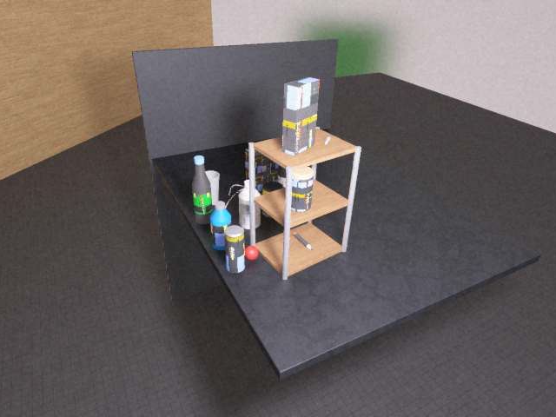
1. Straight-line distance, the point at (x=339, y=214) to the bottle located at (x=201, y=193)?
Around 0.49 m.
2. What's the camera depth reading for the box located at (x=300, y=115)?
0.96 m, roughly.
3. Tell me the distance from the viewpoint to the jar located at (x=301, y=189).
Around 1.04 m.
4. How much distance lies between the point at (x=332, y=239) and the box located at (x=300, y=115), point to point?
~0.47 m
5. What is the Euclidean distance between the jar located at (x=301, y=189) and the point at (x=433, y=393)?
Close to 1.30 m.
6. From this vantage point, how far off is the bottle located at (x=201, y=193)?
Close to 1.28 m.
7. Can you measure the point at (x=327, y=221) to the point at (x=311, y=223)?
I'd say 0.07 m.
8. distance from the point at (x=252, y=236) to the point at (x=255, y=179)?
Roughly 0.27 m in a straight line.
